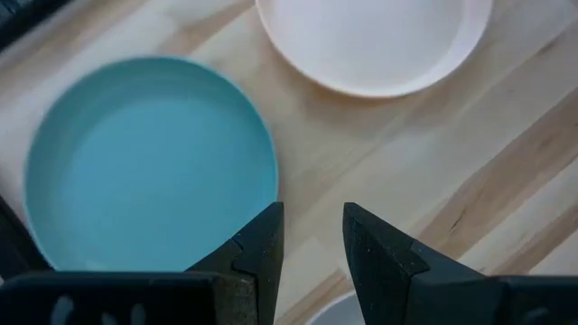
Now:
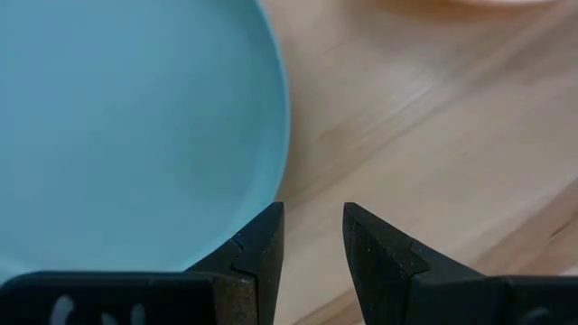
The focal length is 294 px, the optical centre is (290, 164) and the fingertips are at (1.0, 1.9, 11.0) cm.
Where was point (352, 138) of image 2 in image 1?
[318, 176]
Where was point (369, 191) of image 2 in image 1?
[331, 211]
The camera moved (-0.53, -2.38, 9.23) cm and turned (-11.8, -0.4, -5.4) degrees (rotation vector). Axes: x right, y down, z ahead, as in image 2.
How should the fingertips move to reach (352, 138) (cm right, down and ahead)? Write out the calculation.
Match in image 1: (318, 176)
Lens distortion: small
Corrected for the turn = (318, 176) rotated by (11.8, 0.4, 5.4) degrees = (322, 118)
Disparity in x = 322 - 352 = -30 px
Pixels from centre = 322 - 290 = 32 px
Depth = (focal length × move right - pixels from centre × move ahead) / disparity = (294 × (-0.53) - 32 × 9.23) / (-30) = (-155.82 - 295.36) / (-30) = -451.18 / (-30) = 15.0 cm
Right of the camera = (x - centre x) × depth / focal length = (352 - 290) × 15.0 / 294 = 3.2 cm
Down from the camera = (y - centre y) × depth / focal length = (138 - 164) × 15.0 / 294 = -1.3 cm
Offset = (right, down, depth) - fingertips = (3.2, -1.3, 15.0) - (1.0, 1.9, 11.0) = (2.2, -3.2, 4.0) cm
Between the fingers? no
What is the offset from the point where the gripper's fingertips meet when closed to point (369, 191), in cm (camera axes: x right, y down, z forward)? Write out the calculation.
Match in image 1: (331, 211)
Lens distortion: small
Corrected for the turn = (331, 211) rotated by (11.8, 0.4, 5.4) degrees = (331, 154)
Disparity in x = 331 - 369 = -38 px
Pixels from centre = 331 - 290 = 41 px
Depth = (focal length × move right - pixels from centre × move ahead) / disparity = (294 × (-0.53) - 41 × 9.23) / (-38) = (-155.82 - 378.43) / (-38) = -534.25 / (-38) = 14.1 cm
Right of the camera = (x - centre x) × depth / focal length = (369 - 290) × 14.1 / 294 = 3.8 cm
Down from the camera = (y - centre y) × depth / focal length = (191 - 164) × 14.1 / 294 = 1.3 cm
Offset = (right, down, depth) - fingertips = (3.8, 1.3, 14.1) - (1.0, 1.9, 11.0) = (2.8, -0.6, 3.1) cm
Between the fingers? no
